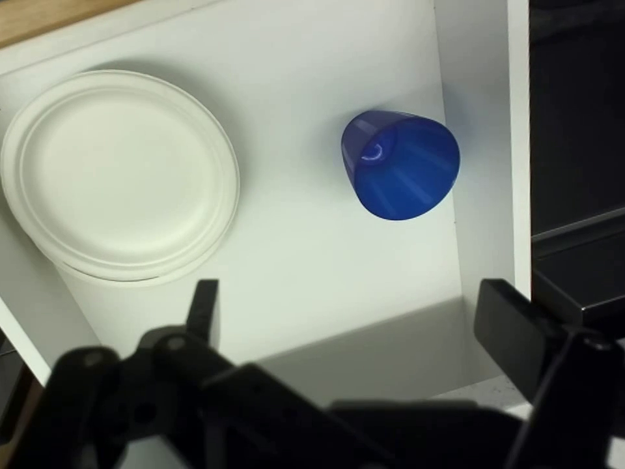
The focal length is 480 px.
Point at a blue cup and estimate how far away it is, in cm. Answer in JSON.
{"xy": [401, 155], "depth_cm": 33.4}
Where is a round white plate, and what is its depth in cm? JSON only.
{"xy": [120, 165], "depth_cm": 37.9}
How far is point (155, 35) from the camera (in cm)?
35.6
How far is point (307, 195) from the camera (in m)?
0.429
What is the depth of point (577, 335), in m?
0.118
